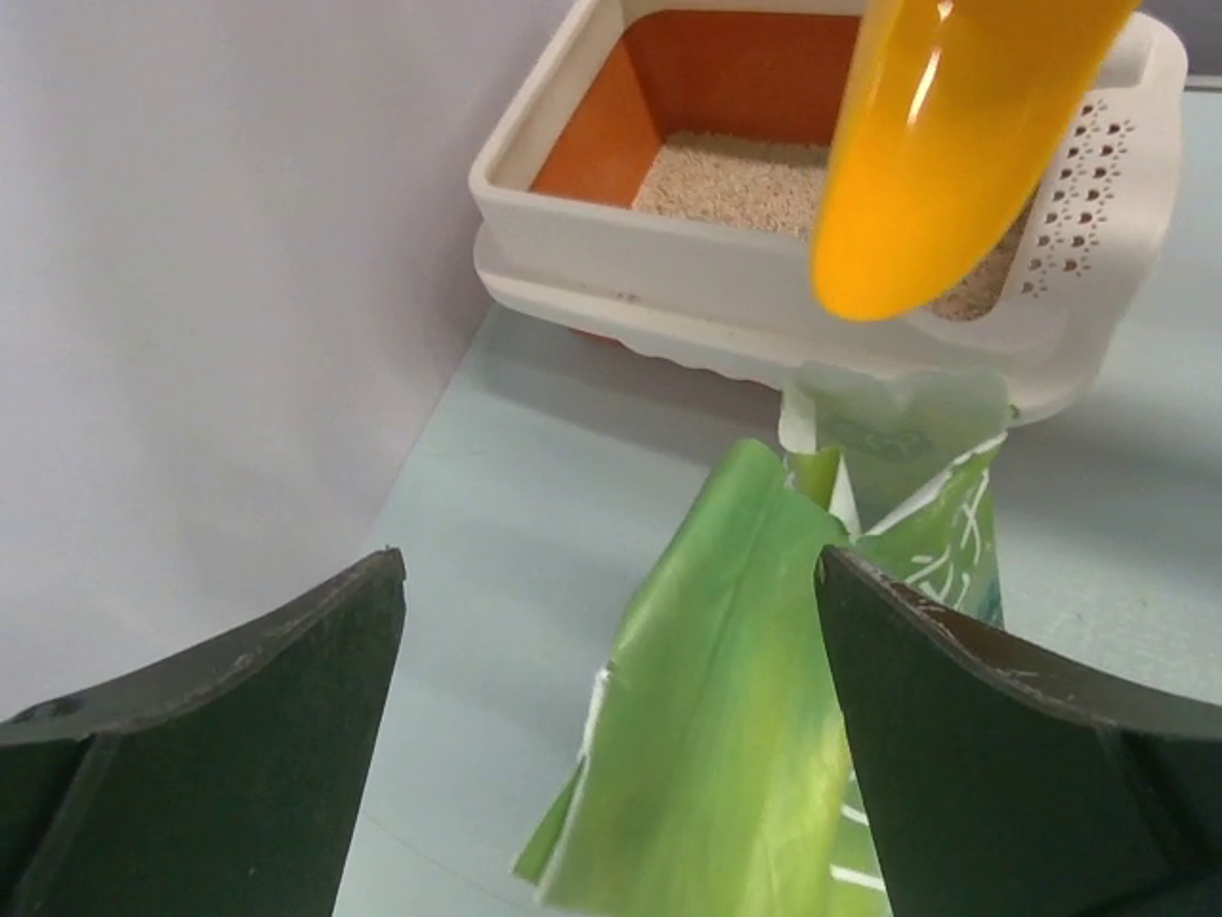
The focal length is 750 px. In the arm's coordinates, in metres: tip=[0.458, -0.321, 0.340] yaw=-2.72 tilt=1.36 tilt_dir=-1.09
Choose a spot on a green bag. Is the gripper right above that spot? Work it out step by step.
Green bag: pixel (711, 803)
Going straight down, the gripper lands at: (653, 603)
Error right in the image ≈ 0.003 m
Error up in the image ≈ -0.042 m
Image right, in the arm's axes = (cos(yaw), sin(yaw)) = (cos(-2.72), sin(-2.72)) = (-0.912, -0.409)
Image up, in the arm's axes = (-sin(yaw), cos(yaw)) = (0.409, -0.912)
Move = error right × image right + error up × image up = 0.003 × (-0.912, -0.409) + (-0.042) × (0.409, -0.912) = (-0.020, 0.037) m
Goal = tip + move = (0.458, -0.321) + (-0.020, 0.037) = (0.438, -0.284) m
Distance to move = √((-0.020)² + 0.037²) = 0.042 m
Lined up (within 0.02 m)? 0.042 ≥ 0.02, so no
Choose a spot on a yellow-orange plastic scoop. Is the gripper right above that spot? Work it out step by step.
Yellow-orange plastic scoop: pixel (965, 90)
Going straight down, the gripper lands at: (653, 603)
Error right in the image ≈ 0.092 m
Error up in the image ≈ 0.120 m
Image right, in the arm's axes = (cos(yaw), sin(yaw)) = (cos(-2.72), sin(-2.72)) = (-0.912, -0.409)
Image up, in the arm's axes = (-sin(yaw), cos(yaw)) = (0.409, -0.912)
Move = error right × image right + error up × image up = 0.092 × (-0.912, -0.409) + 0.120 × (0.409, -0.912) = (-0.035, -0.147) m
Goal = tip + move = (0.458, -0.321) + (-0.035, -0.147) = (0.423, -0.468) m
Distance to move = √((-0.035)² + (-0.147)²) = 0.151 m
Lined up (within 0.02 m)? 0.151 ≥ 0.02, so no
